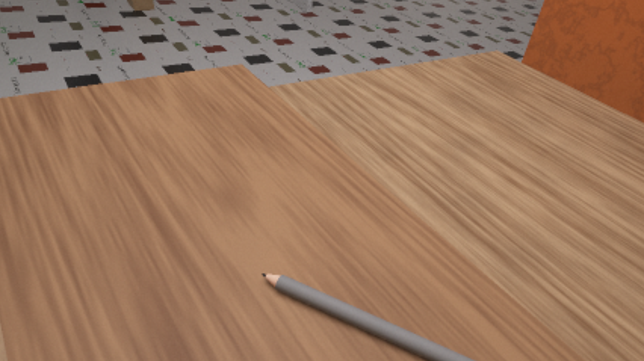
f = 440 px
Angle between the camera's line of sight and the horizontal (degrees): 36 deg
